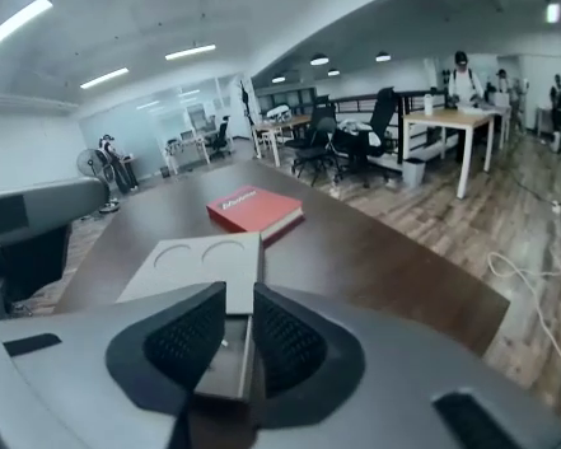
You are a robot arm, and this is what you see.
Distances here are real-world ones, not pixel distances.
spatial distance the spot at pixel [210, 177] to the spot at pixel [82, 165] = 542.4 cm.
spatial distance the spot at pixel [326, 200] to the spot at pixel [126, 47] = 535.0 cm.
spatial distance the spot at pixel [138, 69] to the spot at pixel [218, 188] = 531.0 cm.
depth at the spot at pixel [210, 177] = 92.4 cm.
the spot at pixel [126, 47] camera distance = 224.5 cm.
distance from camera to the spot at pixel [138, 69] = 295.2 cm.
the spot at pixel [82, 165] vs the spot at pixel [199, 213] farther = The spot at pixel [82, 165].
